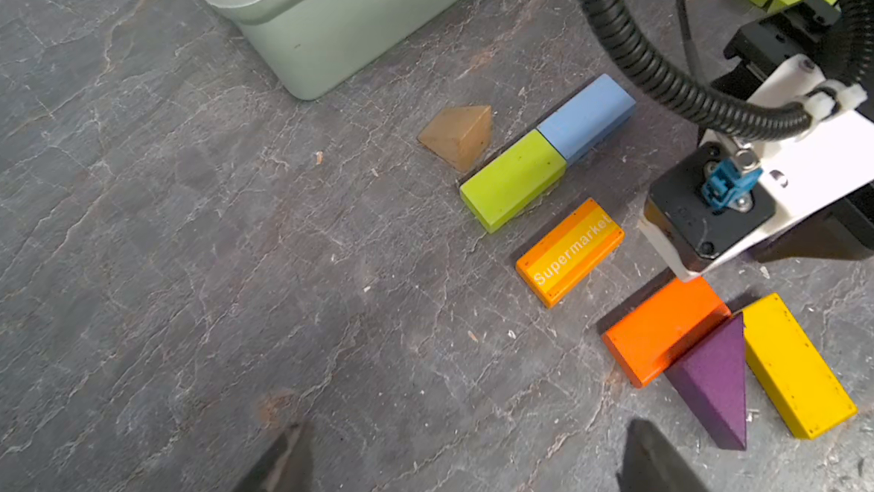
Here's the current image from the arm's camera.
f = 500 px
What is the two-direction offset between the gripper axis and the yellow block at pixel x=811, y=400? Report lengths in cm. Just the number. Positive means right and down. 16.7, 11.1
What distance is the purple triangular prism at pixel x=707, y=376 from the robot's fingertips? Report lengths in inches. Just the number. 7.3
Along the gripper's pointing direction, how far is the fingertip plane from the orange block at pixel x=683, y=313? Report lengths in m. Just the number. 0.139
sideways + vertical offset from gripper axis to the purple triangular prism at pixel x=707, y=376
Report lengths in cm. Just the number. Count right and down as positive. 11.5, 9.7
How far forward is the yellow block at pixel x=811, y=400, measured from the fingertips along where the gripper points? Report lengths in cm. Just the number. 10.5
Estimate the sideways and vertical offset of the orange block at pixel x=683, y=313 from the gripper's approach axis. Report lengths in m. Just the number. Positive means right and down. 0.114, 0.090
